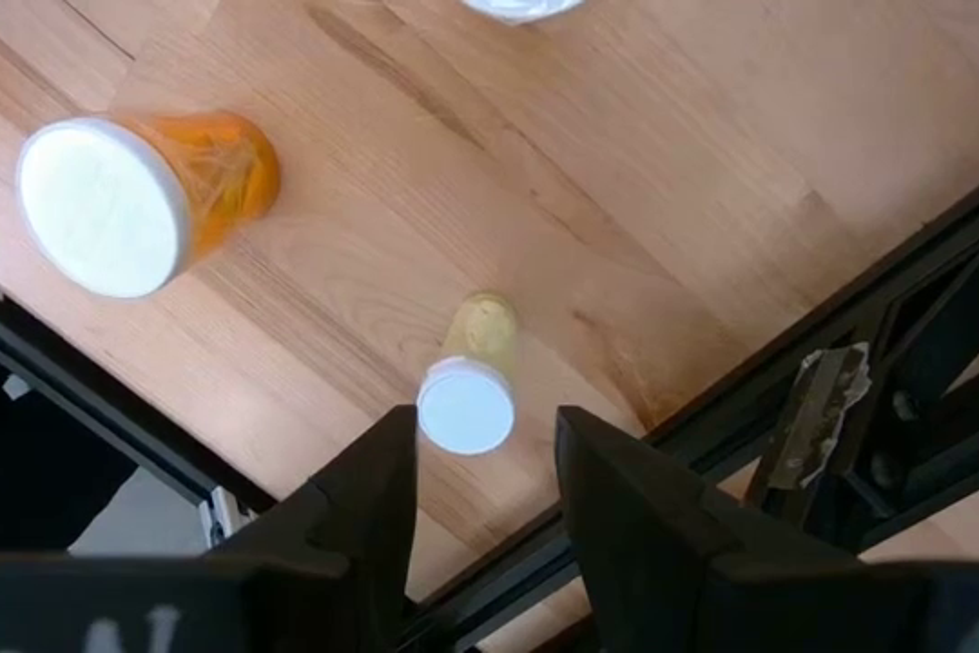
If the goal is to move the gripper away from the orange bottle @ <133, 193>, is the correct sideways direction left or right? Right.
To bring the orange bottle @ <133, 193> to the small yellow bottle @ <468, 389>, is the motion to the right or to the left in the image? Right.
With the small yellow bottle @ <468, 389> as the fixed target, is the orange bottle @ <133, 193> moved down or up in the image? Down.
